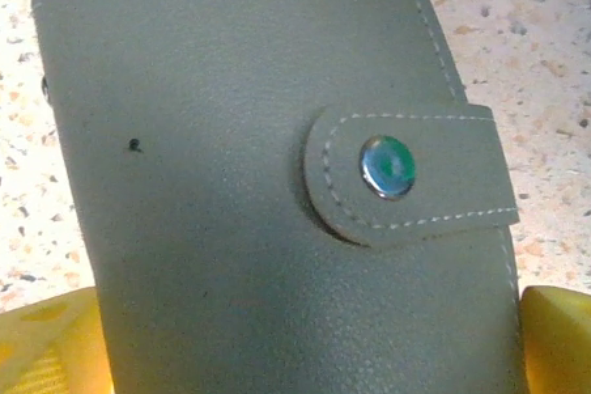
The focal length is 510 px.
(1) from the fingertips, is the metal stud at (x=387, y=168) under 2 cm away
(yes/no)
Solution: No
